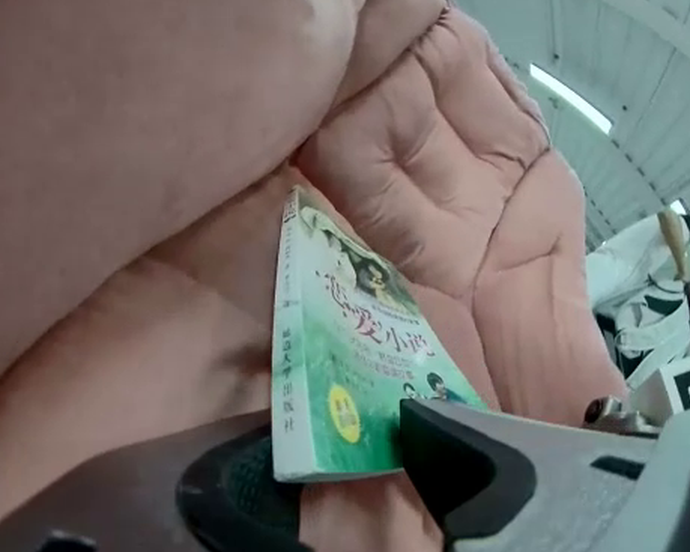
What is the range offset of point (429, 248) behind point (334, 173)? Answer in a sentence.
It's 8.1 centimetres farther away.
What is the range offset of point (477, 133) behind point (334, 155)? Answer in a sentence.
It's 8.4 centimetres farther away.
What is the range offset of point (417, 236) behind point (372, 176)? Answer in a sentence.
It's 4.9 centimetres farther away.
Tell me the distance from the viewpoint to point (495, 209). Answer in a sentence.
It's 37.6 centimetres away.
